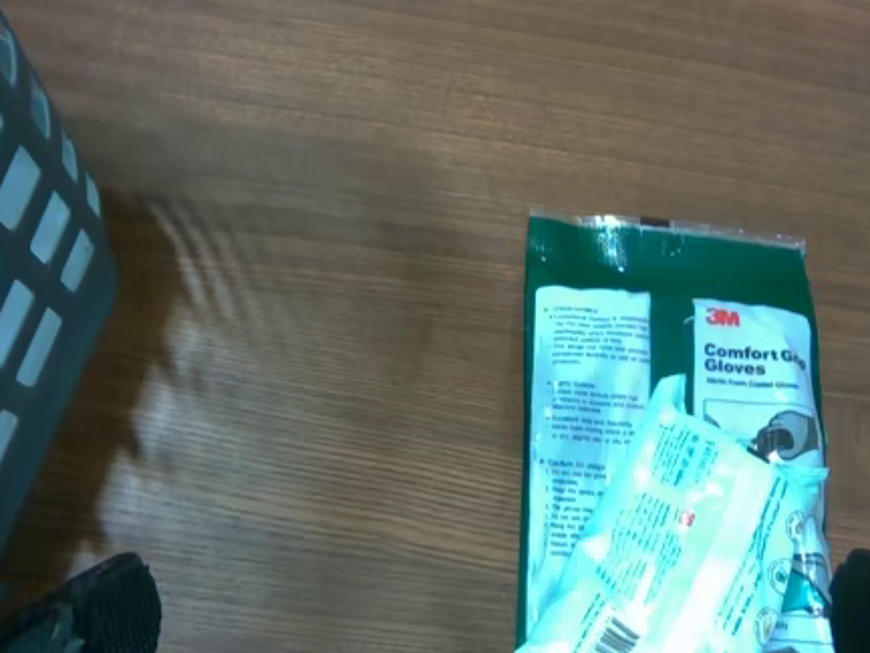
(1) how far forward must the claw go to be level with the package at <655, 621>
Reply in plain English.
Solution: The axial distance from the jaws to the package at <655, 621> is 3.6 in.
(2) On which side, left or right, of the fingers is the package at <655, 621>? Reply in plain English.
Solution: To center on the package at <655, 621>, the arm must translate right.
(3) In the tool frame, where vertically is the package at <655, 621> compared with the gripper's line of pointing? Reply in plain English.
Solution: In the wrist view, the vertical jog that puts the tool tip in line with the package at <655, 621> is 4.3 in down.
